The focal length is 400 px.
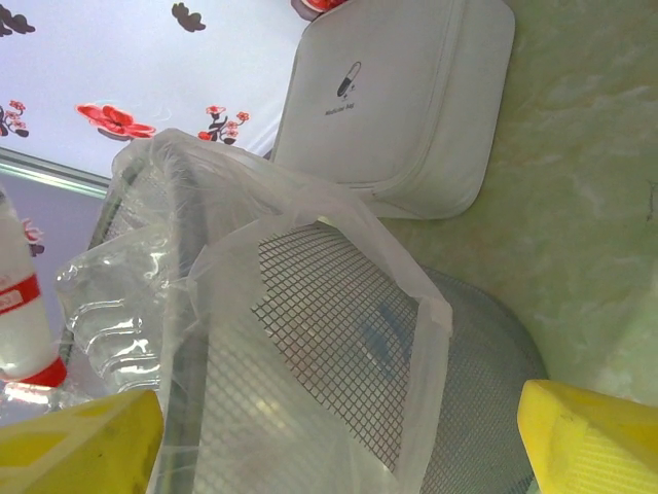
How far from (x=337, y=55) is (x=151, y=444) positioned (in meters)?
0.442

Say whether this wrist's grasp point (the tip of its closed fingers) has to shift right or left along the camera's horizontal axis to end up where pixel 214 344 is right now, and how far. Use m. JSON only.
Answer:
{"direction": "left", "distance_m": 0.036}

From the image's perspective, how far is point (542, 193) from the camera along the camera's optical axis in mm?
327

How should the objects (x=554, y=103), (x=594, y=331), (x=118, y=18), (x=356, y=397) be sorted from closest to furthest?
(x=356, y=397), (x=594, y=331), (x=554, y=103), (x=118, y=18)

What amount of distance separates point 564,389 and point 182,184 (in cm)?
13.5

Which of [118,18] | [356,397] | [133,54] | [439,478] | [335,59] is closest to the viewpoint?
[356,397]

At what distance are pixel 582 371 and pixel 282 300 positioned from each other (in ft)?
0.802

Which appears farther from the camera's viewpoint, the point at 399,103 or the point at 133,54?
the point at 133,54

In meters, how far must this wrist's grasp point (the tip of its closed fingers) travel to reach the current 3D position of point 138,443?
0.044

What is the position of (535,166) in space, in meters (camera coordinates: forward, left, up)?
(0.336, -0.172, 0.069)

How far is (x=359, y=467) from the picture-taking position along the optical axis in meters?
0.140

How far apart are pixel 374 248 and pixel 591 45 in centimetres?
28.3

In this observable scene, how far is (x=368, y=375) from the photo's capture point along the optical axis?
0.502ft

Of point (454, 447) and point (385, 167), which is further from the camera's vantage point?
point (385, 167)

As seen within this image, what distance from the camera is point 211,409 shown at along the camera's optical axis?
11.1cm

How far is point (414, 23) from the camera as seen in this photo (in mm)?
354

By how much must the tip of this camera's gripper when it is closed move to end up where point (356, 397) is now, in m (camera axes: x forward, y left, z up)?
(0.054, -0.007, -0.019)

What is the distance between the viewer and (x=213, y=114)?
657mm

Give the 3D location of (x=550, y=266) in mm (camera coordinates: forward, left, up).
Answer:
(309, -170, -14)

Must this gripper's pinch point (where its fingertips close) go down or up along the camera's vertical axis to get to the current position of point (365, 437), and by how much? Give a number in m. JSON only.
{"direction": "down", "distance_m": 0.033}

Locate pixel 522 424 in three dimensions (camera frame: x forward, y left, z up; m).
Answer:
(0.092, -0.044, -0.041)

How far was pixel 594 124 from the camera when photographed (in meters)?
0.306

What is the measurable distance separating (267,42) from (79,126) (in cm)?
37.8

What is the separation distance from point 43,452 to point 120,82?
648mm

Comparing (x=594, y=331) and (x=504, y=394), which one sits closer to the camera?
(x=504, y=394)

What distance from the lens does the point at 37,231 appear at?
0.744 m

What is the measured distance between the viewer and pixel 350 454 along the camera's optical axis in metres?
0.138
